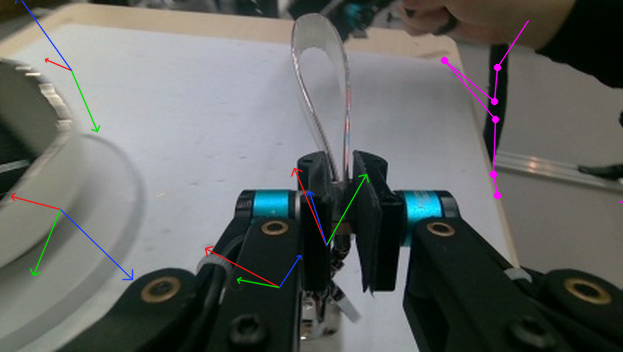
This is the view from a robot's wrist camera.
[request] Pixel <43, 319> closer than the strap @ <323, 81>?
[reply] Yes.
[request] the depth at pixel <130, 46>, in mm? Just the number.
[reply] 375
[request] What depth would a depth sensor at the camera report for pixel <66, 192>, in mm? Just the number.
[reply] 178
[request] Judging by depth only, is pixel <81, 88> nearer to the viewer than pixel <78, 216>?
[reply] No.
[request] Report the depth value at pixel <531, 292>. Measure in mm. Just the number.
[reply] 62
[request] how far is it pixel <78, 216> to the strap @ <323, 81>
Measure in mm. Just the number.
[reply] 241
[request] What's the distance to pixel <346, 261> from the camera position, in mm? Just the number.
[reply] 202
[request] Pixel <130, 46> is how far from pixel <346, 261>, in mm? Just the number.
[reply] 360
